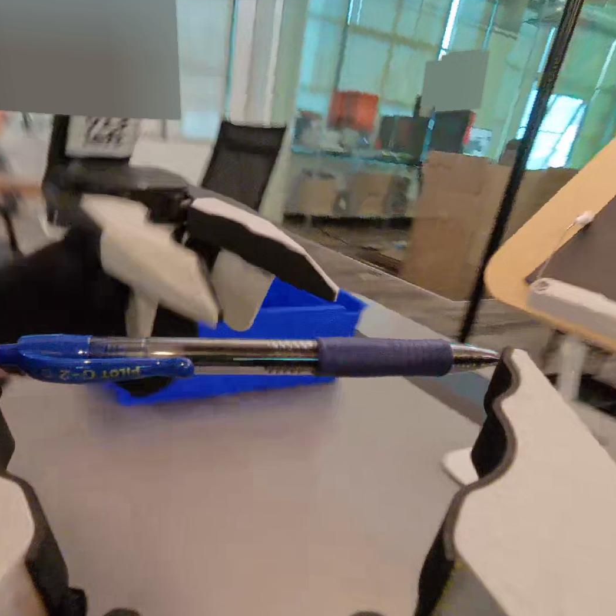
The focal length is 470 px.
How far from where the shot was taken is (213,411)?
0.478m

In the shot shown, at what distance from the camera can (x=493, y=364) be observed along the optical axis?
0.478ft

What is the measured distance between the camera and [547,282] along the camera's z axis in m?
0.408

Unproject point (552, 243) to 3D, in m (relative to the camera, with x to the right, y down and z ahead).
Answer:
(0.207, -0.049, 0.458)

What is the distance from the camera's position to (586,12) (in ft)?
15.678

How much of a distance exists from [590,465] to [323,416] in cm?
42.7

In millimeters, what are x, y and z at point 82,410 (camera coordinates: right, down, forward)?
(-225, 104, 437)

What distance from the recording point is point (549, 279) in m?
0.409

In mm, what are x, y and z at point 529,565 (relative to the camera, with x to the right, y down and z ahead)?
(31, 37, 68)

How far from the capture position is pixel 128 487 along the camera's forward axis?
0.347m

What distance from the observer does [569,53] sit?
511.0 centimetres

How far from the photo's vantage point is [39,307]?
261mm

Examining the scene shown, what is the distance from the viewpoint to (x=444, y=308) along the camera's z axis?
3.433 meters
